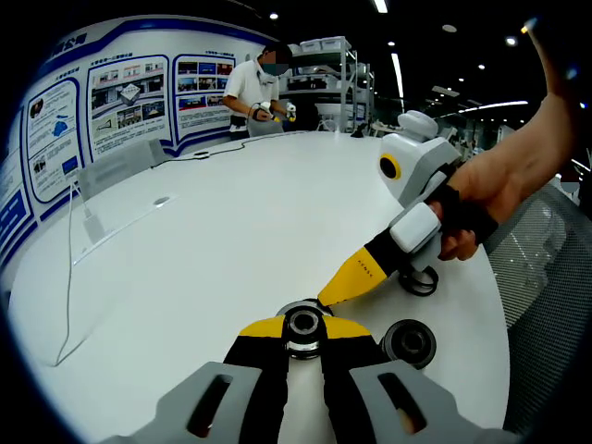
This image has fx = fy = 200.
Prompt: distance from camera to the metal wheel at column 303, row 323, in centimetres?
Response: ~12.4 centimetres

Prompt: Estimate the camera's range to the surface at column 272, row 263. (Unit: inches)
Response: ~7.9 inches

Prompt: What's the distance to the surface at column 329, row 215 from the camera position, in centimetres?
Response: ~28.4 centimetres

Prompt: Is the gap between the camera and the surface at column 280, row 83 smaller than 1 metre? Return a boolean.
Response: false

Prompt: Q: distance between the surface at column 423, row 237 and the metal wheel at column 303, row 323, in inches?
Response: ~3.8 inches

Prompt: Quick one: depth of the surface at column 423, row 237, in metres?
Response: ~0.106 metres

